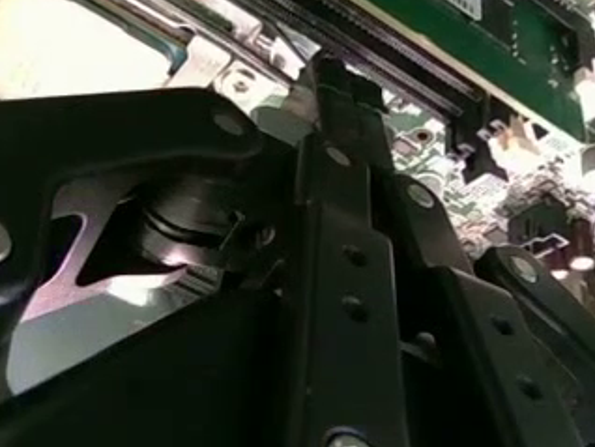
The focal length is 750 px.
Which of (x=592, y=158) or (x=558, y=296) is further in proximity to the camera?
(x=592, y=158)

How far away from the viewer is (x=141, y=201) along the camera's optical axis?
10.6 cm

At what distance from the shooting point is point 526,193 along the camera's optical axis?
19.0cm

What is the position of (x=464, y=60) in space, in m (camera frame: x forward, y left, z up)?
(0.116, -0.026, 0.026)

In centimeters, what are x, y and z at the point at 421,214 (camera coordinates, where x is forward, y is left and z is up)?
(11.7, -1.9, 0.2)

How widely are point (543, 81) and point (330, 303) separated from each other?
0.225 ft

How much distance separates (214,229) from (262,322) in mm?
32

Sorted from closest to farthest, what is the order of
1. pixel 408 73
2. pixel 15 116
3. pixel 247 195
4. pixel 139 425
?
pixel 139 425, pixel 15 116, pixel 247 195, pixel 408 73

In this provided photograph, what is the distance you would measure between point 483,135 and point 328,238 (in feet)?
0.244

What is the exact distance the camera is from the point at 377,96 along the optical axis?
0.475 ft

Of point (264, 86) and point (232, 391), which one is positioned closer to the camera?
point (232, 391)

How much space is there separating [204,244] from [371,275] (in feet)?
0.111

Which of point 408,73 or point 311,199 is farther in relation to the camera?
point 408,73

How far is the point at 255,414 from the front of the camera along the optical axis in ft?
0.239

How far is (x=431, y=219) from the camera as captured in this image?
0.385 ft

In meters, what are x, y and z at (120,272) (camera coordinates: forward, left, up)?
(0.108, 0.026, -0.007)

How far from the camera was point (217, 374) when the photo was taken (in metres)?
0.075

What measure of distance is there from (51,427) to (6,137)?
0.127 ft

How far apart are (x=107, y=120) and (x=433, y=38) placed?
0.168 feet

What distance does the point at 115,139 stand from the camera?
9.6 centimetres

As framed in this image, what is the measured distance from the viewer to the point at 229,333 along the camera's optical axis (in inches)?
3.18

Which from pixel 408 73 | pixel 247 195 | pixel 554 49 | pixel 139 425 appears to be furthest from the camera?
pixel 408 73

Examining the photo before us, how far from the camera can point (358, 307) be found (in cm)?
8.4
